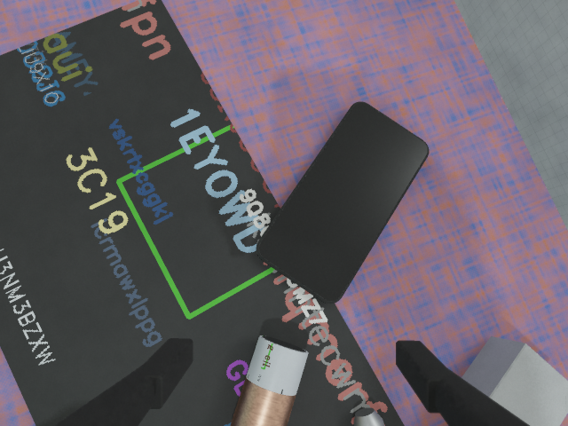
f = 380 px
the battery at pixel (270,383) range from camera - 225 mm.
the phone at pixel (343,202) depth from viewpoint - 275 mm.
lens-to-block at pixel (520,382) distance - 237 mm.
